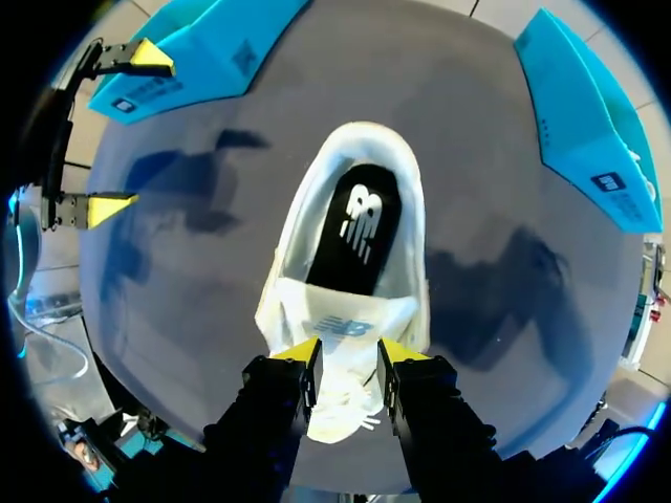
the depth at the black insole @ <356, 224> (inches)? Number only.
6.8
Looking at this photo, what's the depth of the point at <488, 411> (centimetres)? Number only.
22.3
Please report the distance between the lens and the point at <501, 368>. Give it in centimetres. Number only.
21.8
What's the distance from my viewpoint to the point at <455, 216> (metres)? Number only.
0.208
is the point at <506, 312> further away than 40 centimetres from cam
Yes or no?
No.
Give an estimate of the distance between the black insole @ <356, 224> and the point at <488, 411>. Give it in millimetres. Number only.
330
